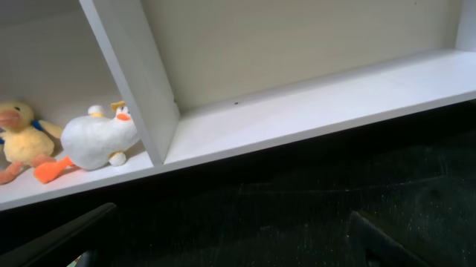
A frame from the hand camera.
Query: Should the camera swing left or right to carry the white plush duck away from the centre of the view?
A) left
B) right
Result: B
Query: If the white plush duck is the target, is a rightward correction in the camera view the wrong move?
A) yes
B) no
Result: A
